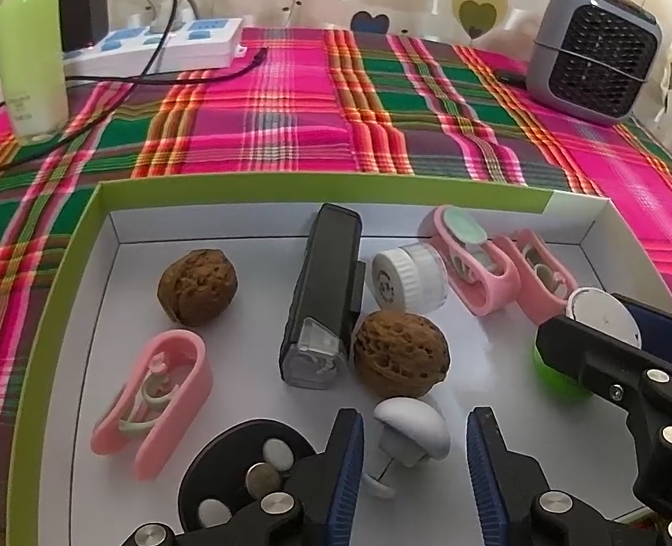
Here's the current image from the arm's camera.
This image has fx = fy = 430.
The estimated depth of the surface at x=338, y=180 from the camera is 17 centimeters.
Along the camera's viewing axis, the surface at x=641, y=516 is 11 centimeters out.
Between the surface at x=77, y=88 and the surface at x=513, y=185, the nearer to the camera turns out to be the surface at x=513, y=185.
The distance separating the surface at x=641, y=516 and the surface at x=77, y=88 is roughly 46 centimeters.
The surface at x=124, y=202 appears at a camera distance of 16 centimeters.
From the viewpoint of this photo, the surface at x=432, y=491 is 12 centimeters away.
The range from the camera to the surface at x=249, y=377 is 15 centimeters.
